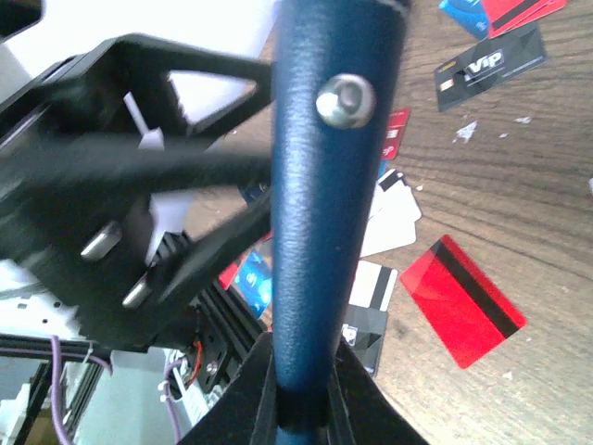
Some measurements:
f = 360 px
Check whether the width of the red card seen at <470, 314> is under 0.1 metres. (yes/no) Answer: Yes.
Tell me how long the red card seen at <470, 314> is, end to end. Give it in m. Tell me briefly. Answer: Around 0.083 metres, longest side.
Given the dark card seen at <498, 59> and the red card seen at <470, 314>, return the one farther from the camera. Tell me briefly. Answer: The dark card.
